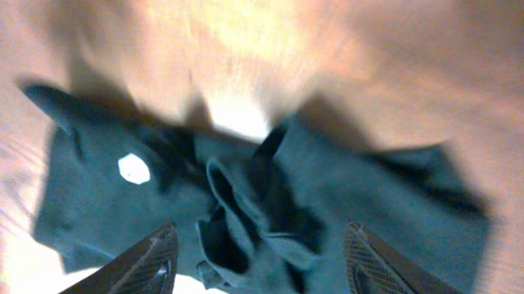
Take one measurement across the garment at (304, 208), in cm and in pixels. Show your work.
Real span ~ 38.6 cm
Endpoints: (47, 179), (488, 230)
Span in pixels = sqrt((488 - 47)**2 + (230 - 179)**2) = 444 px
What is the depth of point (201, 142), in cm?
23.8
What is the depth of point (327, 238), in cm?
21.4
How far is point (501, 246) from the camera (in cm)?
20.1
